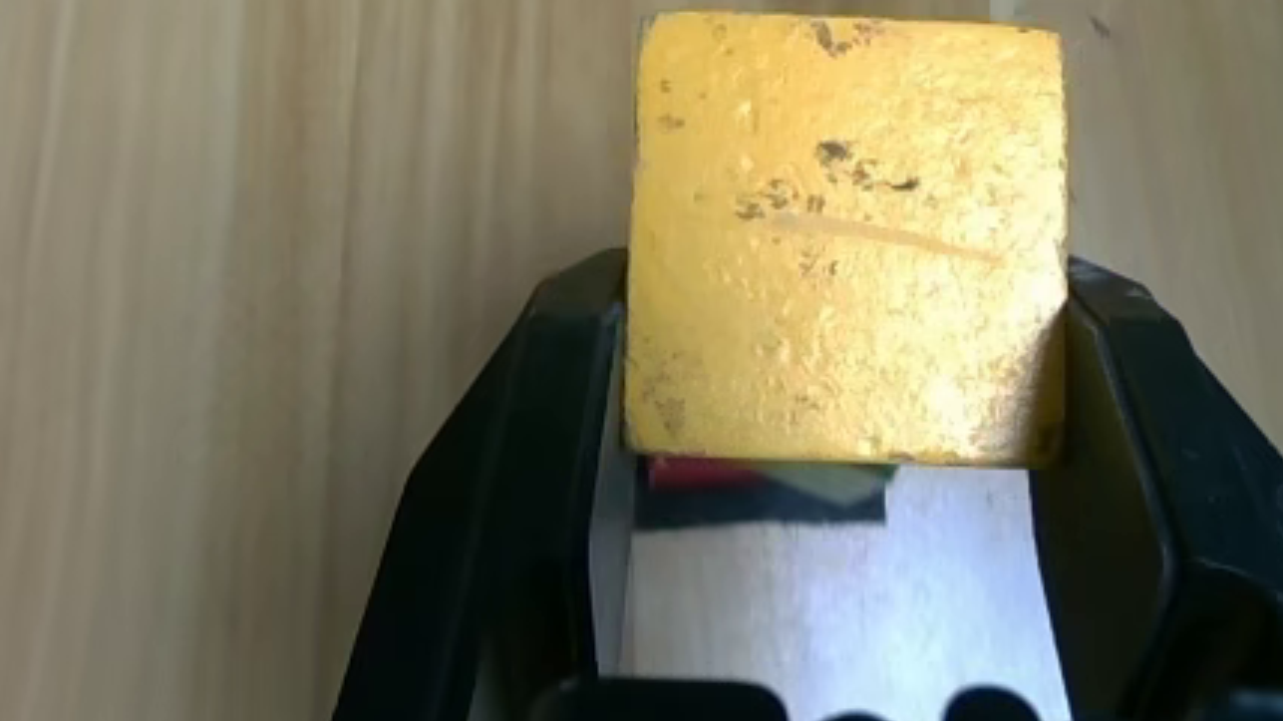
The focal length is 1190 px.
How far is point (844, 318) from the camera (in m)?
0.11
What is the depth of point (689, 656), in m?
0.22
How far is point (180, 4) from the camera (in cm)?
24.7
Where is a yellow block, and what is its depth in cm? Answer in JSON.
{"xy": [853, 183], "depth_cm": 11.1}
